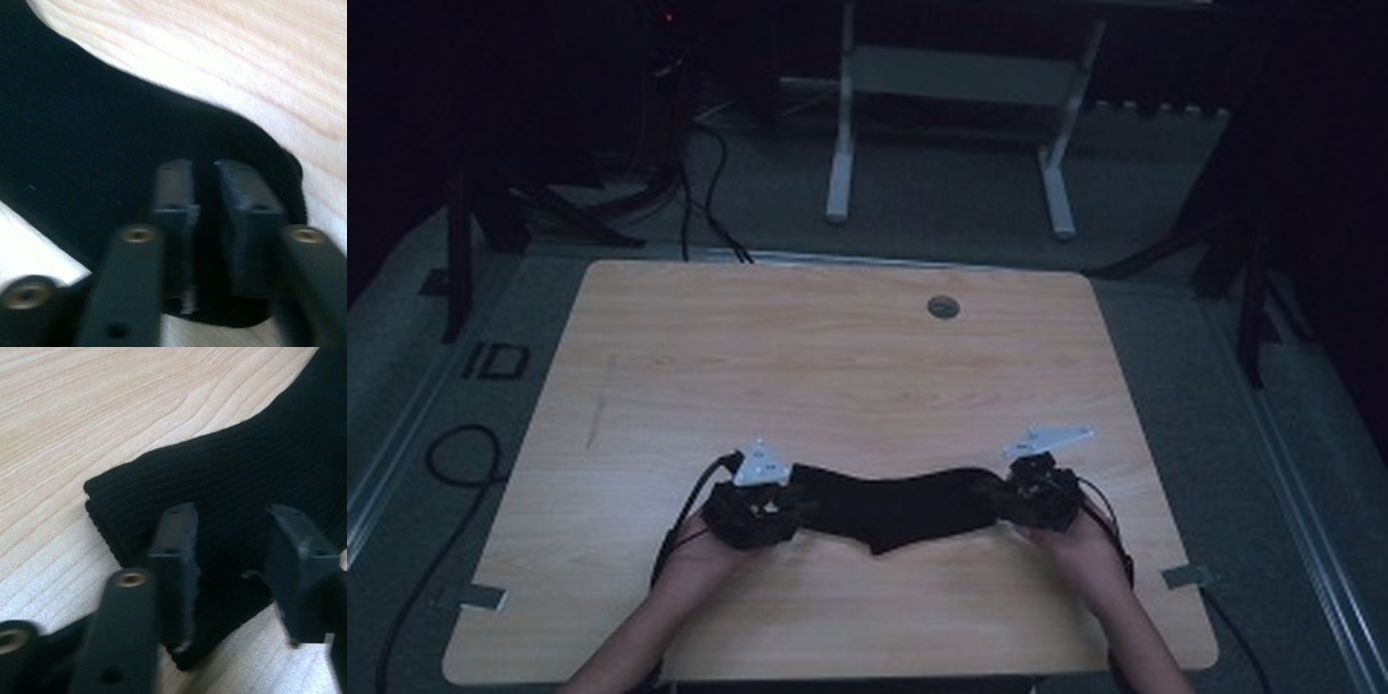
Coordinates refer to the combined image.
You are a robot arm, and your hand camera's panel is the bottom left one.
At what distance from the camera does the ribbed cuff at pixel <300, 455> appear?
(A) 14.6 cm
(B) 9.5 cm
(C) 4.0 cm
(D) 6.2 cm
(A) 14.6 cm

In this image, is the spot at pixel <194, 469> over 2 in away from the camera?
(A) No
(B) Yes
(B) Yes

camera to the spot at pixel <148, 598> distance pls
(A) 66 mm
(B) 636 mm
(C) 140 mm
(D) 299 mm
(A) 66 mm

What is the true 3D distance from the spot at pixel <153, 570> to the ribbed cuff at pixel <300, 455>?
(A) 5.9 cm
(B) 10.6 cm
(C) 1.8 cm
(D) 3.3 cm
(B) 10.6 cm

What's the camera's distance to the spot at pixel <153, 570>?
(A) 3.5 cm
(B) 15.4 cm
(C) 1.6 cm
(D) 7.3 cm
(D) 7.3 cm

